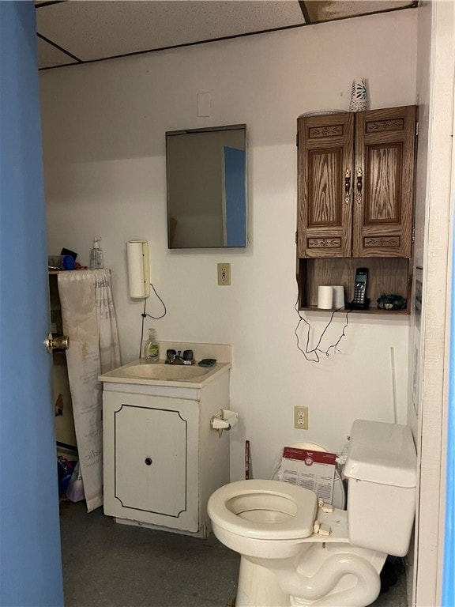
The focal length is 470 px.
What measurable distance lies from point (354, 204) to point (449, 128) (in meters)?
0.90

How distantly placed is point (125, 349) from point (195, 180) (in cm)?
105

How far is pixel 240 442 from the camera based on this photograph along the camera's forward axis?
2535 mm

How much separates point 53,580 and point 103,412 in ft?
3.03

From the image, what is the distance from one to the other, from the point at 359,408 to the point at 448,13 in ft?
5.52

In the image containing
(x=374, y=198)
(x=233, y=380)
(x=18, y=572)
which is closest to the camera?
(x=18, y=572)

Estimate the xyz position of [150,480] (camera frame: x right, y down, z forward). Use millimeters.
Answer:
(-374, 860, 2297)

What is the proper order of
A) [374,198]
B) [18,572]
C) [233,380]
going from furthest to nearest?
1. [233,380]
2. [374,198]
3. [18,572]

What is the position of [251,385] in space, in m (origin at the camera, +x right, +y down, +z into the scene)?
(0.13, 0.43, 2.49)

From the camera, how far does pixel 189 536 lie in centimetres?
230

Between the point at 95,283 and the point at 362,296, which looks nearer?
the point at 362,296

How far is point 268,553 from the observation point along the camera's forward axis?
1.64 metres

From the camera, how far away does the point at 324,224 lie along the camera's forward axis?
2131 mm

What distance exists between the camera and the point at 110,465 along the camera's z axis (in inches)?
93.8

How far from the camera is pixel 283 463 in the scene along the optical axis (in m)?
2.34

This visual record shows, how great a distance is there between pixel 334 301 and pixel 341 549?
1045 millimetres

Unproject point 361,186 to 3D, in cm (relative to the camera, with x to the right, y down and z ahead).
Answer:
(58, -51, 206)

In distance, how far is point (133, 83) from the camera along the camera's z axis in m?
2.58

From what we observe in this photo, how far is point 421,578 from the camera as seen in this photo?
1.27m

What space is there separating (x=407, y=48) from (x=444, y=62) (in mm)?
1105

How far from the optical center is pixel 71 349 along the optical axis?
248cm

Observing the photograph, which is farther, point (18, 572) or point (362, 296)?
point (362, 296)
